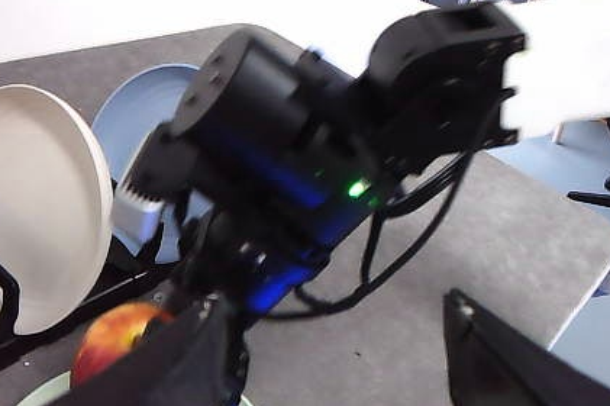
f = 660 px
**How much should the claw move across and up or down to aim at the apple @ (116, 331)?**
left 13 cm, down 14 cm

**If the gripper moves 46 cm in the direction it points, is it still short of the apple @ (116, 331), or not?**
no

